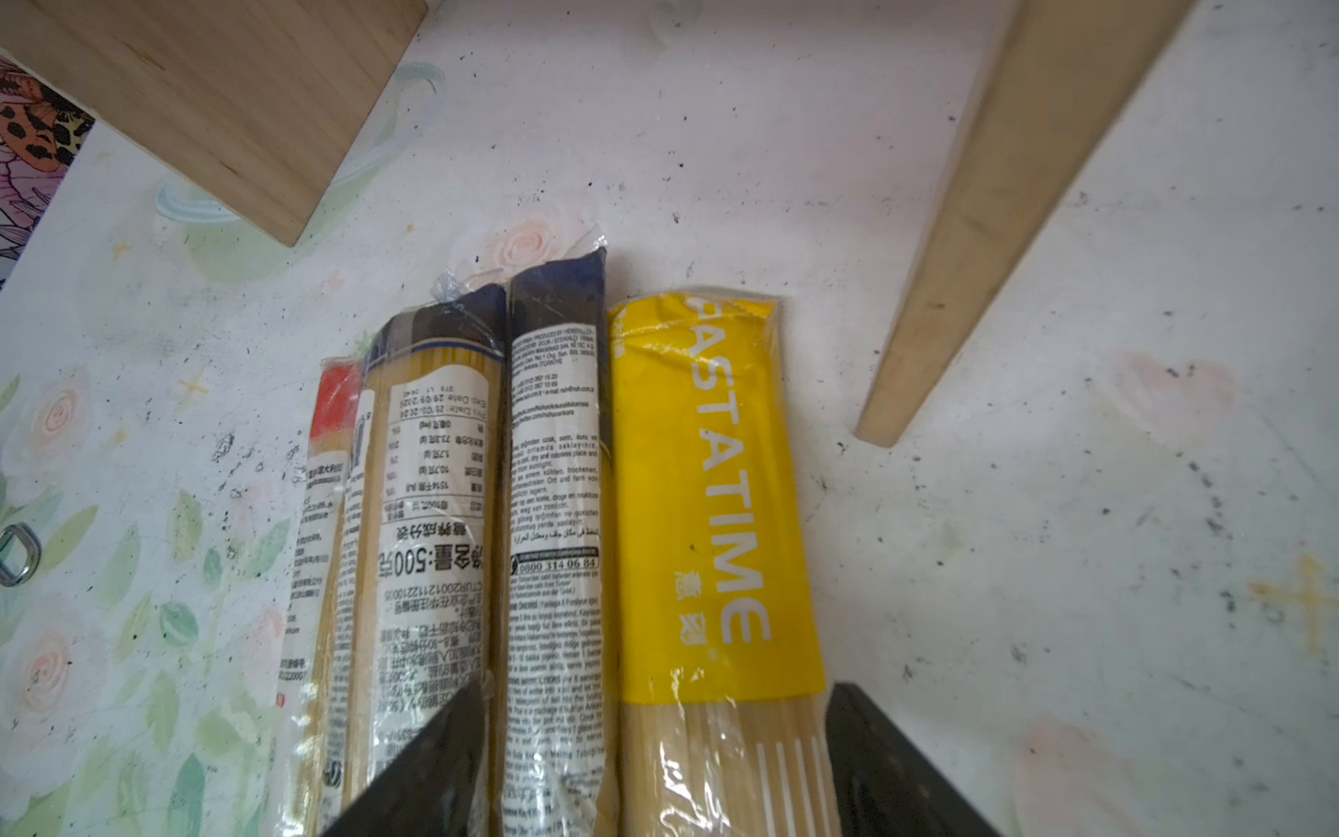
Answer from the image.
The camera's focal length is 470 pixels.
From the viewpoint of this photo, the yellow pack is 0.155m away.
Measured end to end, the yellow pack is approximately 0.140m.
Side to side, the width of the yellow pack is about 0.065m.
